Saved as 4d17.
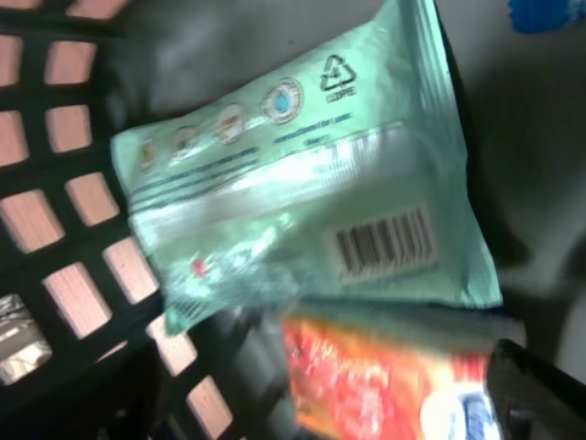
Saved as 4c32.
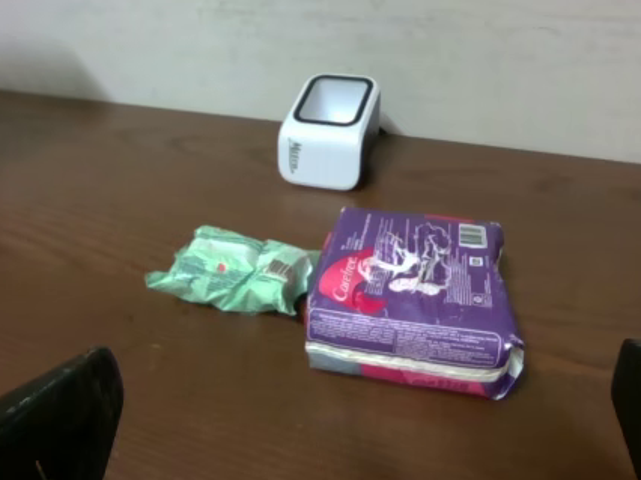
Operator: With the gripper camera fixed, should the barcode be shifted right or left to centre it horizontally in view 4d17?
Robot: left
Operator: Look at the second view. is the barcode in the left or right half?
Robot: right
